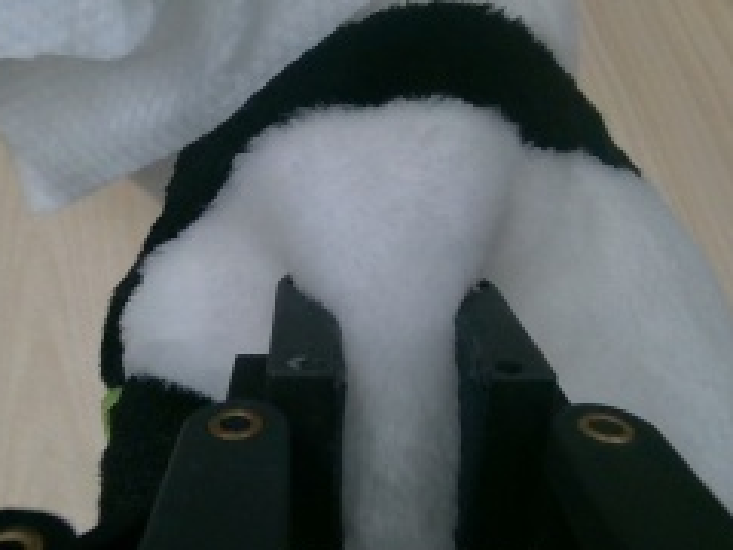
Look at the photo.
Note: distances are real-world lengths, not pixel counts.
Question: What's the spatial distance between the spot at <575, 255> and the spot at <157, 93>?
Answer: As the crow flies, the spot at <575, 255> to the spot at <157, 93> is 88 millimeters.

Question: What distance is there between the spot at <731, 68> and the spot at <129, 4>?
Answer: The vector from the spot at <731, 68> to the spot at <129, 4> has a length of 275 millimeters.

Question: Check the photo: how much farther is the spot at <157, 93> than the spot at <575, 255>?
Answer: Depth-wise, the spot at <157, 93> exceeds the spot at <575, 255> by 29 millimeters.

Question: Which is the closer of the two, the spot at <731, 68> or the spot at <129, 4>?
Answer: Of the two, the spot at <731, 68> and the spot at <129, 4>, the one nearest the camera is the spot at <129, 4>.

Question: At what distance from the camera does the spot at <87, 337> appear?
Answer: The camera sees the spot at <87, 337> at a depth of 225 millimeters.

